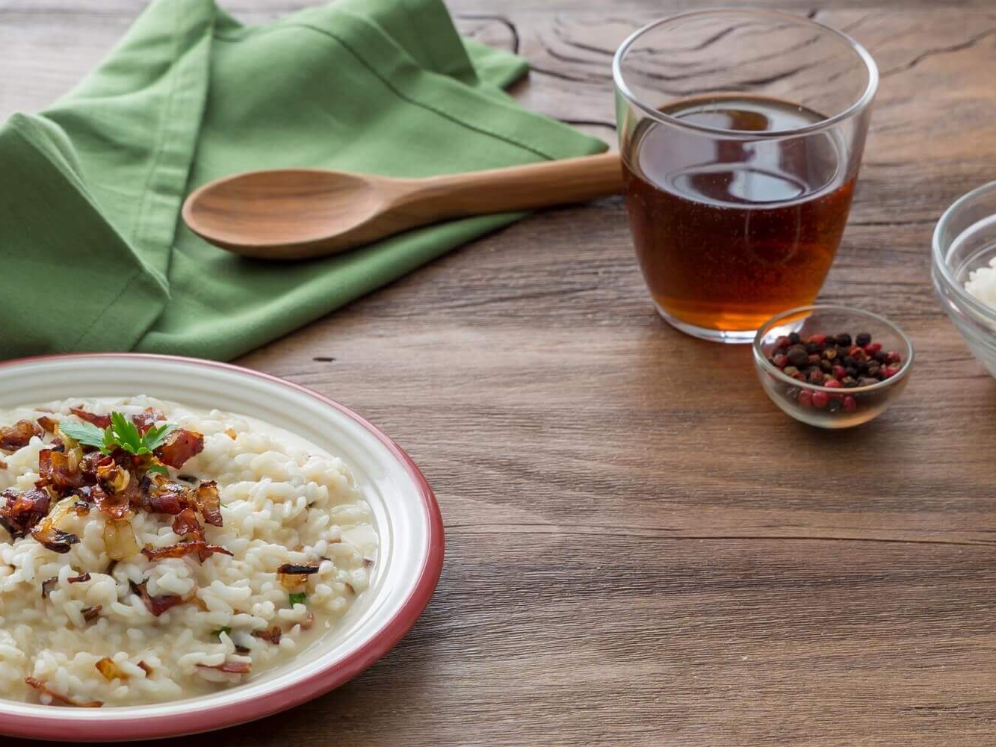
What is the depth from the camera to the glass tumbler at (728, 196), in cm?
101.2
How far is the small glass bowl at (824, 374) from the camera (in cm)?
97.6
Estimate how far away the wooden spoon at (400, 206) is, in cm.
109.4
